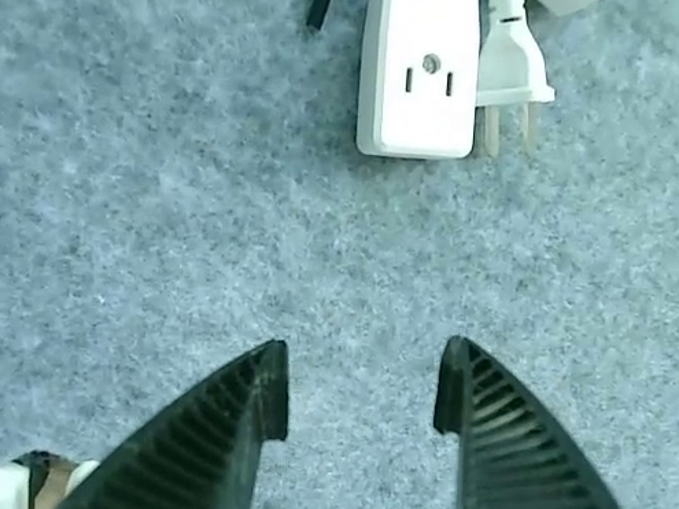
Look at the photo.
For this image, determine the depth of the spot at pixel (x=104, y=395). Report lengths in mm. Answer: Approximately 177 mm.
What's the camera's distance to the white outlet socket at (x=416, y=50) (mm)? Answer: Approximately 164 mm.
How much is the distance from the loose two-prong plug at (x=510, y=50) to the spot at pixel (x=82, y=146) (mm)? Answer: Approximately 123 mm.
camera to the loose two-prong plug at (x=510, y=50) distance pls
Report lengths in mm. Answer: Approximately 177 mm.
